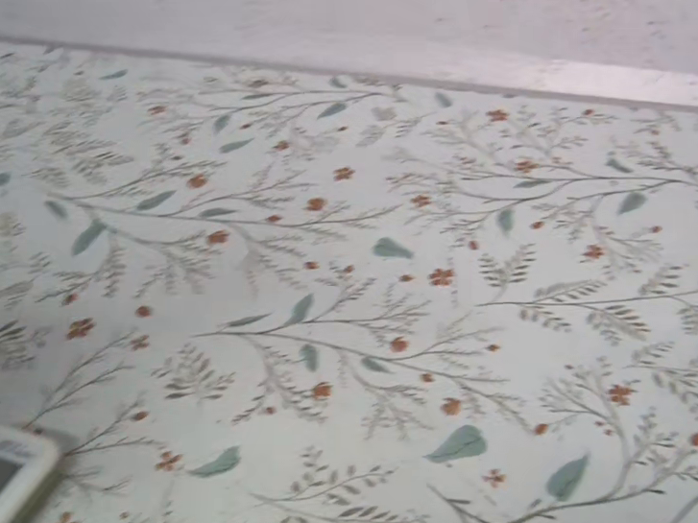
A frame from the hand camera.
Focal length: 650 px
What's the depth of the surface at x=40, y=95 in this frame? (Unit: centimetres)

70.8 cm.

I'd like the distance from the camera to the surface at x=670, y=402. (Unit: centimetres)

33.1 cm.

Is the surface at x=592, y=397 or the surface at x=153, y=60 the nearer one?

The surface at x=592, y=397.

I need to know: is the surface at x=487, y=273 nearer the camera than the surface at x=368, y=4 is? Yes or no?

Yes.

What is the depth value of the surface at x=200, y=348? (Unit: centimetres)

42.9 cm.

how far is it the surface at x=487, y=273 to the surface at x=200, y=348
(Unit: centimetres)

18.9 cm.

